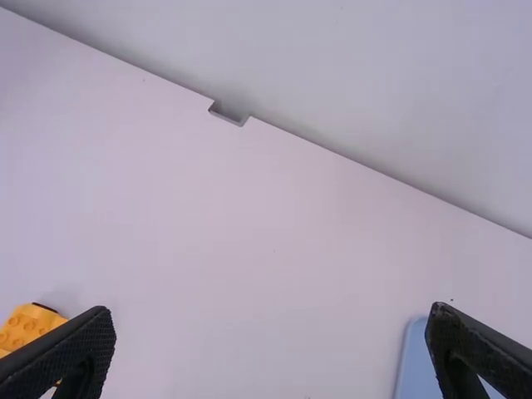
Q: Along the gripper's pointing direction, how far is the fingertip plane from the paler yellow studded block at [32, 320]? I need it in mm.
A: I'd say 162 mm.
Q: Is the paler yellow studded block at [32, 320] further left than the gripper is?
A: yep
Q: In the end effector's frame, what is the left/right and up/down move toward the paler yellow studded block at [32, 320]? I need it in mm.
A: Move the gripper 230 mm left and 167 mm down.
